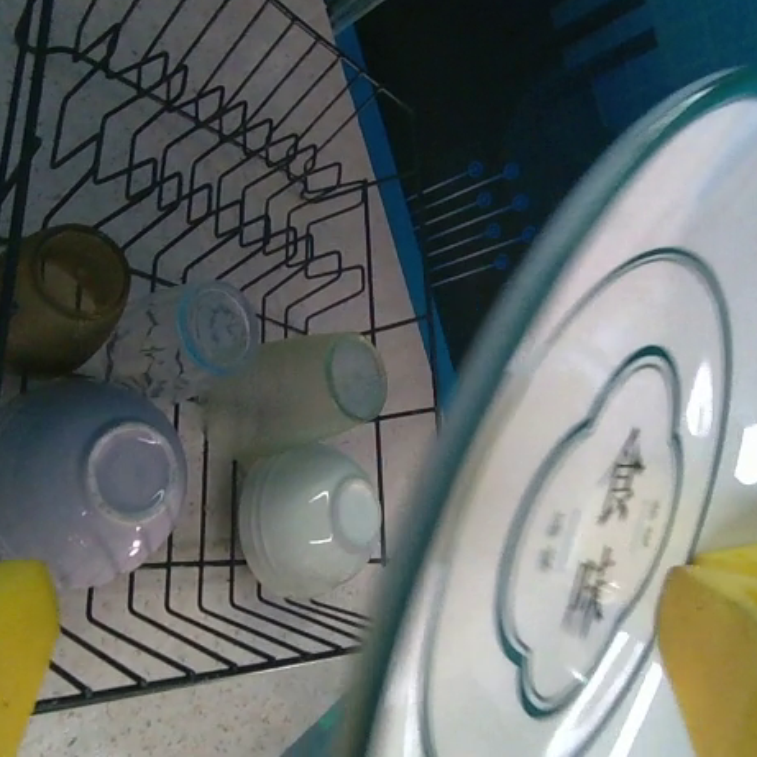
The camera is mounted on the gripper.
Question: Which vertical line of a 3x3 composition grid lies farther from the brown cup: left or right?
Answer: right

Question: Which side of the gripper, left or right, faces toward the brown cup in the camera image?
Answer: left

